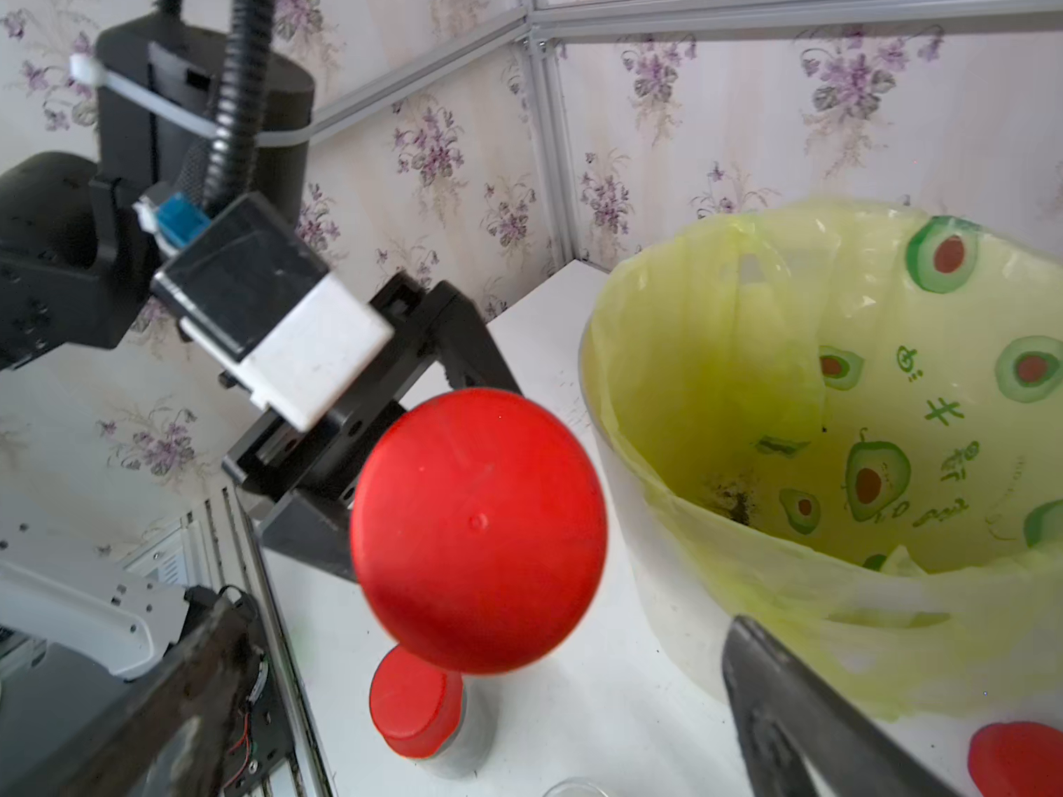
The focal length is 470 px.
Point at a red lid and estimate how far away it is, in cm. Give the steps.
Position in the image: (480, 518)
Edge pixels: (353, 511), (605, 550)
Size in pixels = sqrt((605 - 353)^2 + (550 - 511)^2) = 255 px
Physical size: about 6.3 cm
Depth = focal length * physical size / size in pixels = 470 * 6.3 / 255 = 11.6 cm
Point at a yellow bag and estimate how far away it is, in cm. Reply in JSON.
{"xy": [862, 384], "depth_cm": 36.2}
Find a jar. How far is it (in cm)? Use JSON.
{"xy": [428, 707], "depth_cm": 34.9}
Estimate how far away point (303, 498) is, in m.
0.170
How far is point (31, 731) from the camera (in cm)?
56.8
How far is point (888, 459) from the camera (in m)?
0.353
